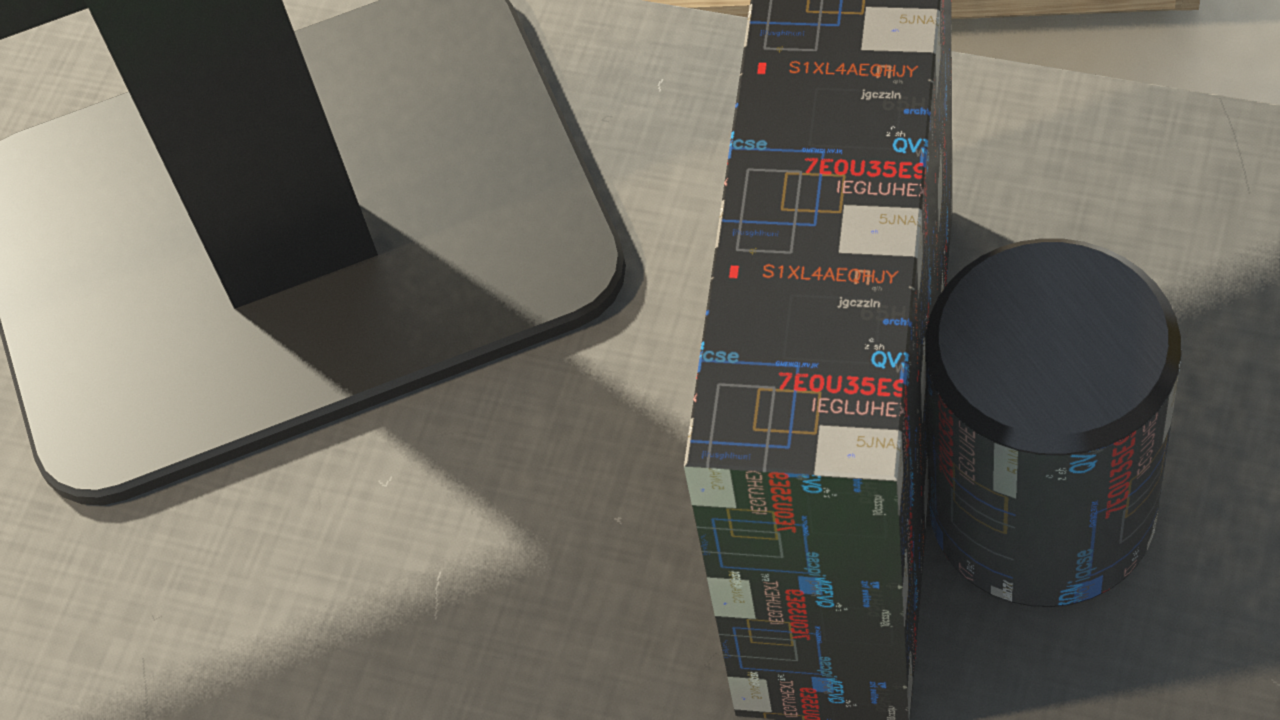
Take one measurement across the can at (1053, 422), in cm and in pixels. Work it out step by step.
Real size ≈ 7.1 cm
Edge pixels: (927, 422), (1171, 422)
Apparent size = 1171 - 927 = 244 px
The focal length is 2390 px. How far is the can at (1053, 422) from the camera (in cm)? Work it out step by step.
Distance from the camera = focal length * real size / apparent size = 2390 * 7.1 / 244 = 69.5 cm
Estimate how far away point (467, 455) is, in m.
0.825
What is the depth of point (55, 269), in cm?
87.4
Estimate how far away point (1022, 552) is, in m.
0.736
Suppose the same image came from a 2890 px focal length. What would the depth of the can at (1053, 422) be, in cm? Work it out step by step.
Distance from the camera = focal length * real size / apparent size = 2890 * 7.1 / 244 = 84.1 cm
